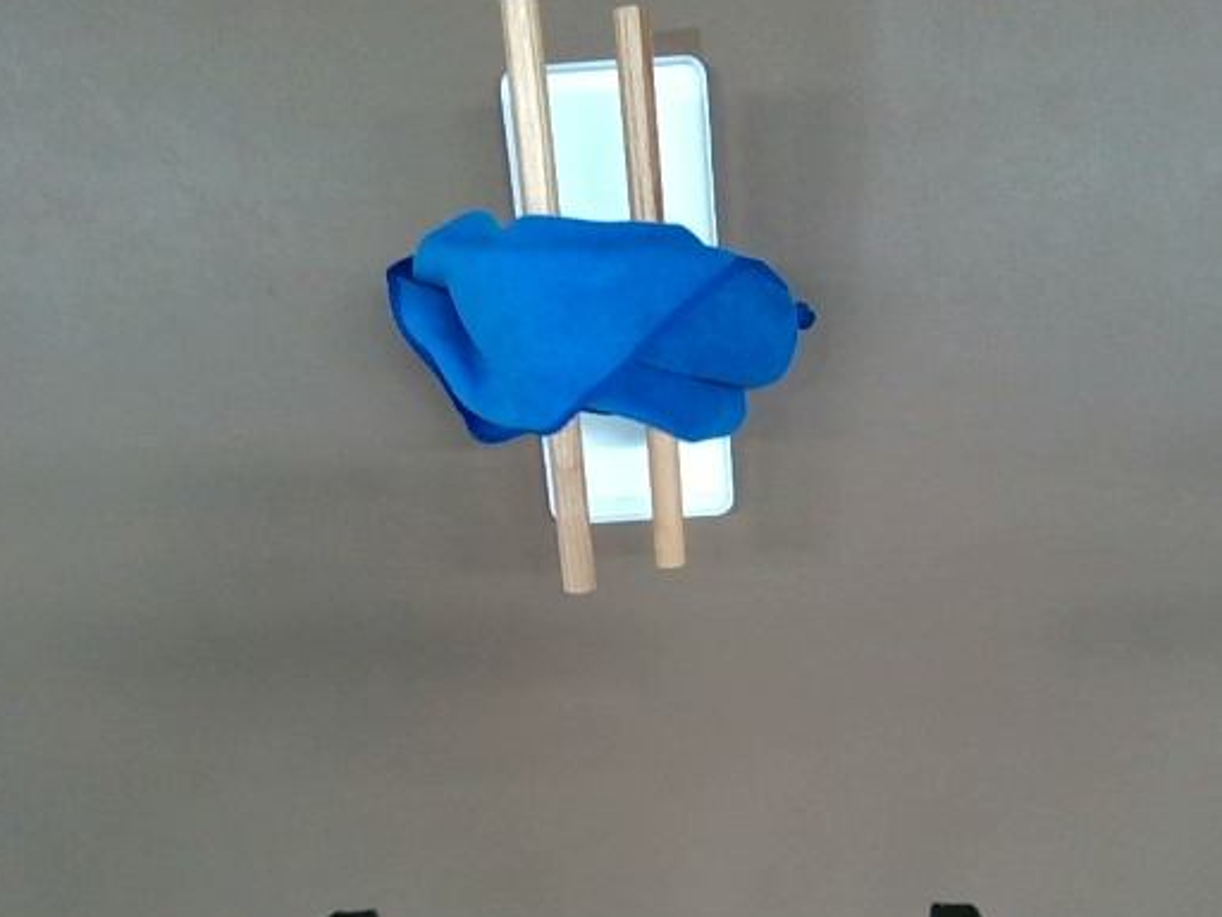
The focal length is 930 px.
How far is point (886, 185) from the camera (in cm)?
49.3
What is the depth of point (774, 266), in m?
0.505
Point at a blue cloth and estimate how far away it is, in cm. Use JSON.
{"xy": [545, 318], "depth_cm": 37.0}
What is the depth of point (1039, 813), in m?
0.604
